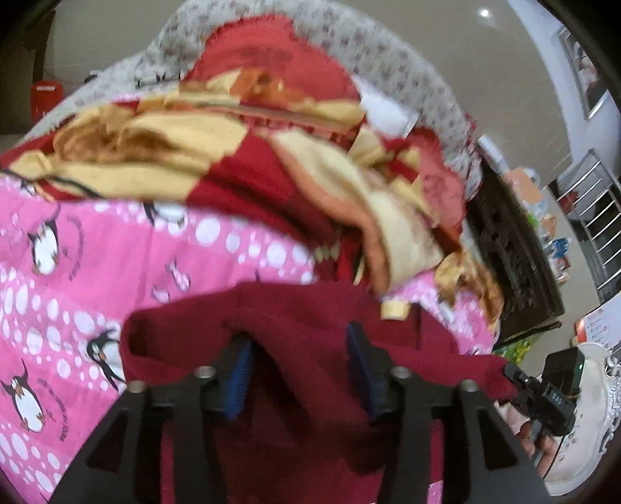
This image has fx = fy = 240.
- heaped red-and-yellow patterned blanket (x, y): <217, 155>
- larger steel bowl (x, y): not in the image
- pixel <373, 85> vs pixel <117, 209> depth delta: 38.5 cm
